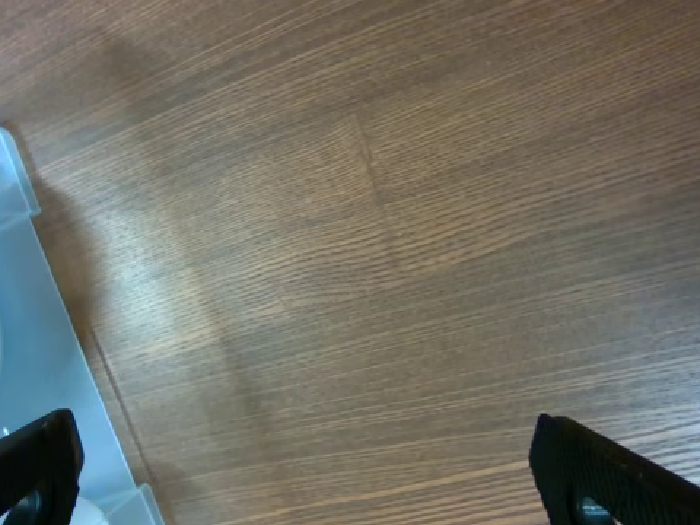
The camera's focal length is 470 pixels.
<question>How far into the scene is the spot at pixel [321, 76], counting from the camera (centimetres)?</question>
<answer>27.8 cm.</answer>
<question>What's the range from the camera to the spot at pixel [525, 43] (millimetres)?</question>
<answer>260 mm.</answer>
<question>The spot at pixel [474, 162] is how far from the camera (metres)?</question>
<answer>0.268 m.</answer>
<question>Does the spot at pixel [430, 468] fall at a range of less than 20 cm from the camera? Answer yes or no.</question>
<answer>No.</answer>
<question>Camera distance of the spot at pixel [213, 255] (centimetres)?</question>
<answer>29.7 cm.</answer>
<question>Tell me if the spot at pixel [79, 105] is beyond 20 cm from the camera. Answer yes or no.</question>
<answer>Yes.</answer>
